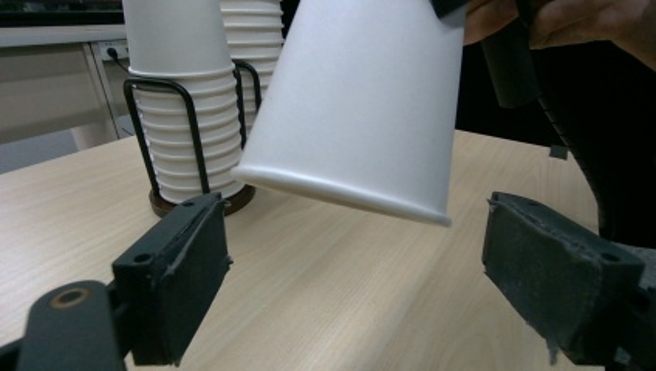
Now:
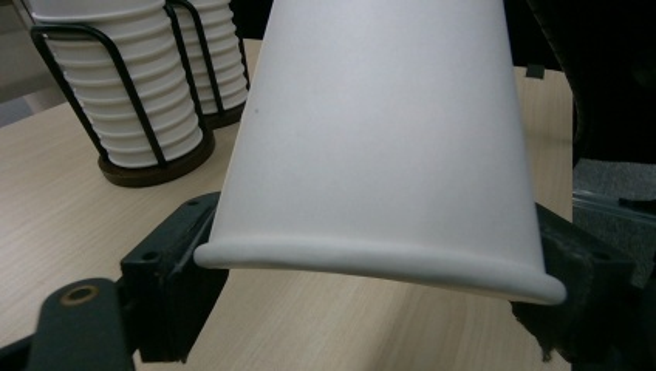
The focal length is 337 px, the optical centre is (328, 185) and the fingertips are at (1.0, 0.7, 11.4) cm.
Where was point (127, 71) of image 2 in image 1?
[196, 120]
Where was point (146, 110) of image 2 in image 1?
[204, 154]
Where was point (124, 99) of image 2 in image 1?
[188, 143]
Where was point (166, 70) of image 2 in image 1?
[227, 122]
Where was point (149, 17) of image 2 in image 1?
[220, 78]
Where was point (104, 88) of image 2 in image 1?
[173, 133]
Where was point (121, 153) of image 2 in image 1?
[172, 190]
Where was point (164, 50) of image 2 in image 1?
[228, 105]
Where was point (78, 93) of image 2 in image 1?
[148, 134]
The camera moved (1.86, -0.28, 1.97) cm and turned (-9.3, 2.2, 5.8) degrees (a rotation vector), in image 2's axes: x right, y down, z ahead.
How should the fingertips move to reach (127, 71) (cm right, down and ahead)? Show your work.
In image 1: (196, 120)
Lens distortion: small
Corrected for the turn = (196, 120) rotated by (9.3, -2.2, -5.8) degrees = (166, 75)
Parallax in x = 166 − 127 = 39 px
Pixels from centre = 166 − 328 = -162 px
Depth = (focal length × move right − pixels from centre × move ahead) ÷ parallax = (337 × 1.86 − (-162) × 1.97) ÷ 39 = (626.82 − (-319.14)) ÷ 39 = 945.96 ÷ 39 = 24.3 cm
Right of the camera = (x − centre x) × depth ÷ focal length = (127 − 328) × 24.3 ÷ 337 = -14.5 cm
Down from the camera = (y − centre y) × depth ÷ focal length = (71 − 185) × 24.3 ÷ 337 = -8.2 cm
From the fingertips = (right, down, depth) − fingertips = (-14.5, -8.2, 24.3) − (1.0, 0.7, 11.4) = (-15.5, -8.9, 12.9) cm
Would the fingertips close on that exact spot? no
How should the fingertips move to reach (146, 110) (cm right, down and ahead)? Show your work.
In image 1: (204, 154)
Lens distortion: small
Corrected for the turn = (204, 154) rotated by (9.3, -2.2, -5.8) degrees = (180, 111)
Parallax in x = 180 − 146 = 34 px
Pixels from centre = 180 − 328 = -148 px
Depth = (focal length × move right − pixels from centre × move ahead) ÷ parallax = (337 × 1.86 − (-148) × 1.97) ÷ 34 = (626.82 − (-291.56)) ÷ 34 = 918.38 ÷ 34 = 27.0 cm
Right of the camera = (x − centre x) × depth ÷ focal length = (146 − 328) × 27.0 ÷ 337 = -14.6 cm
Down from the camera = (y − centre y) × depth ÷ focal length = (110 − 185) × 27.0 ÷ 337 = -6.0 cm
From the fingertips = (right, down, depth) − fingertips = (-14.6, -6.0, 27.0) − (1.0, 0.7, 11.4) = (-15.6, -6.7, 15.6) cm
Would the fingertips close on that exact spot? no
